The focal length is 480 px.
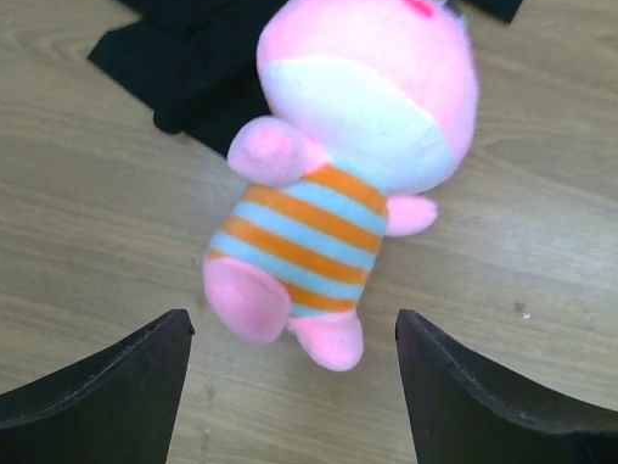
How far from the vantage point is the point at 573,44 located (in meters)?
0.281

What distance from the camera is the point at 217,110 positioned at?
270 mm

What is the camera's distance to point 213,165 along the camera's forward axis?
11.37 inches

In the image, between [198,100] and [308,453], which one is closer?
[198,100]

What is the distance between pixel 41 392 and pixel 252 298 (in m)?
0.126

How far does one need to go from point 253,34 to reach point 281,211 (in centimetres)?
10.8

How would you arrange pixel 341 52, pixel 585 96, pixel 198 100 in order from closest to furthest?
pixel 341 52, pixel 198 100, pixel 585 96

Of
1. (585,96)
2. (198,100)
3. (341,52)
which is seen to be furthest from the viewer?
(585,96)

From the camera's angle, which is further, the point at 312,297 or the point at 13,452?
the point at 312,297

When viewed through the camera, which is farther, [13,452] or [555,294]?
[555,294]

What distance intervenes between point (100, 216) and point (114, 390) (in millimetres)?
221

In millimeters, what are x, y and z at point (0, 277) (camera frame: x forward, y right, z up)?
(295, -193, -28)

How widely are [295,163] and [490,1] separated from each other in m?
0.170

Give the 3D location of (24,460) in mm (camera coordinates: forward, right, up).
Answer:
(64, -40, -32)

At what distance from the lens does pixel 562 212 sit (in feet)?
0.923

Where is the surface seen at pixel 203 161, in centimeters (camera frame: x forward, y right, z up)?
(28.9, -6.3, 4.2)

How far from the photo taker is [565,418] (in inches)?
2.54

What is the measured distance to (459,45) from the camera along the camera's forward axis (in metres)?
0.208

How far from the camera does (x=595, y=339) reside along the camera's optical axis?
28.1 centimetres

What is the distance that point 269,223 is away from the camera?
0.212 metres

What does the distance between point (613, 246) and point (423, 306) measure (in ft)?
0.387

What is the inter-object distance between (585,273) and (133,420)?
27.2cm

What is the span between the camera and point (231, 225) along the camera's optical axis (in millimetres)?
218
